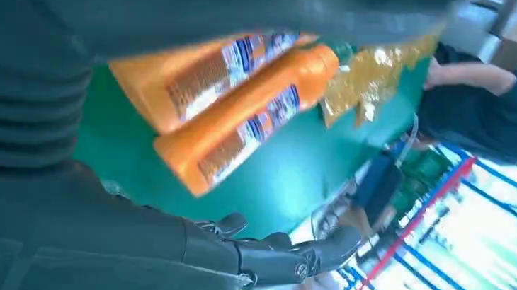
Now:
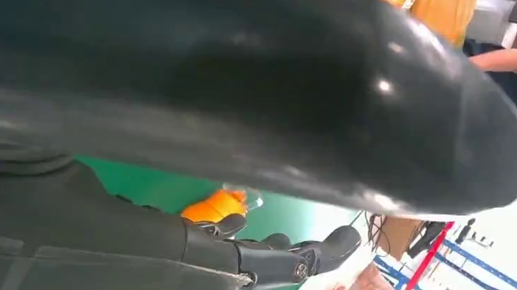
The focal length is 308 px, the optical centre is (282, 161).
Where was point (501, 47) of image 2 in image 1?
[478, 59]
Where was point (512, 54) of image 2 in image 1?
[485, 71]
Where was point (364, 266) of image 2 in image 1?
hidden
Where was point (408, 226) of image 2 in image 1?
hidden
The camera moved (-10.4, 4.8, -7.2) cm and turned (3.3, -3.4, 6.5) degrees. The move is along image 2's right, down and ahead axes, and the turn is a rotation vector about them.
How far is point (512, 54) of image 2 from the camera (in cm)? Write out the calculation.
In image 1: (485, 71)
Lens distortion: small
Without the rotation = (485, 71) rotated by (-3.3, 3.4, -6.5) degrees = (497, 63)
Disparity in x = 497 - 512 = -15 px
Pixels from centre = 497 - 282 = 215 px
Depth = (focal length · move right - pixels from centre · move ahead) / disparity = (308 · (-10.4) - 215 · (-7.2)) / (-15) = (-3203.2 - (-1548)) / (-15) = -1655.2 / (-15) = 110.3 cm
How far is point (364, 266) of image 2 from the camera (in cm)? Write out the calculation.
In image 1: hidden, so can't triangulate
Depth ≈ 140.9 cm
